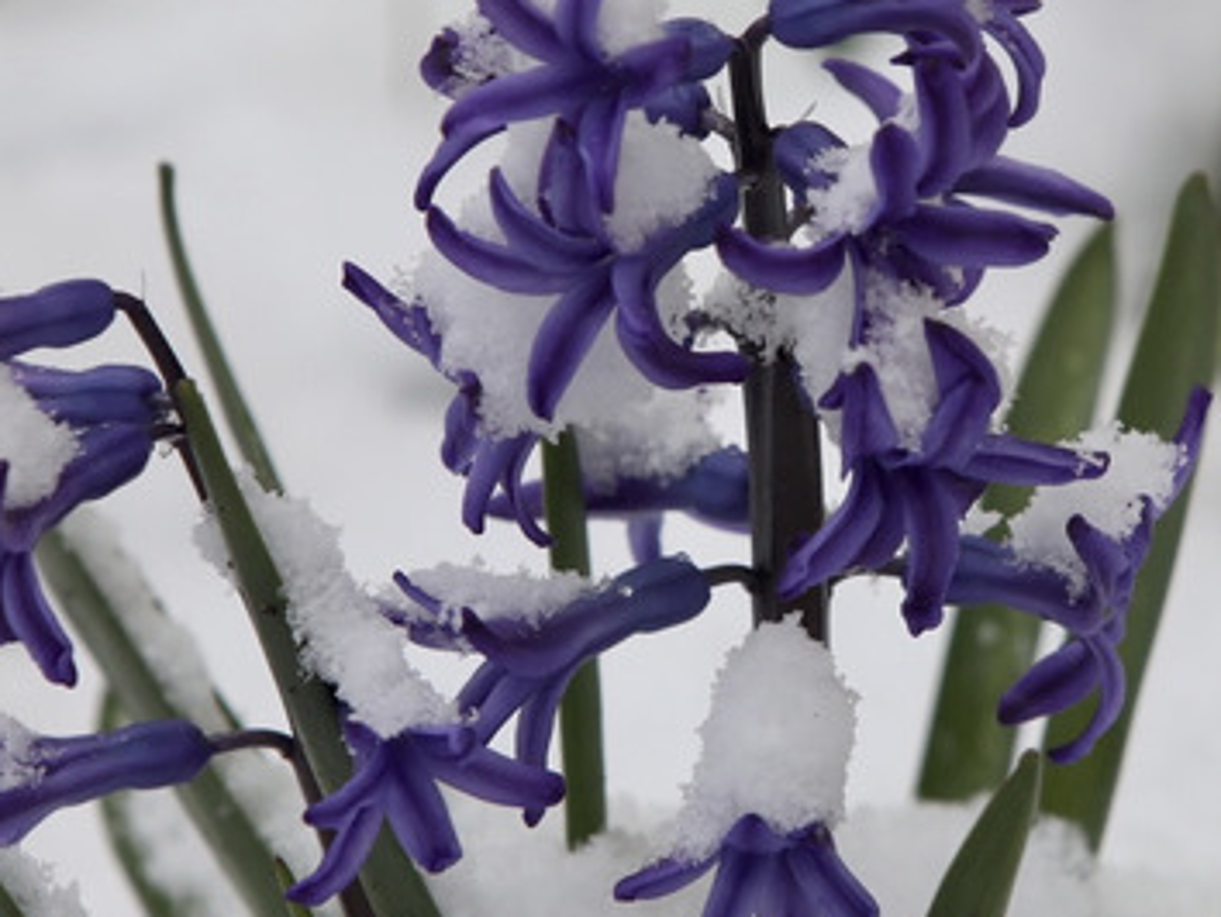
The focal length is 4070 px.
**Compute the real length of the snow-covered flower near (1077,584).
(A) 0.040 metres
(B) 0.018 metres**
(A) 0.040 metres

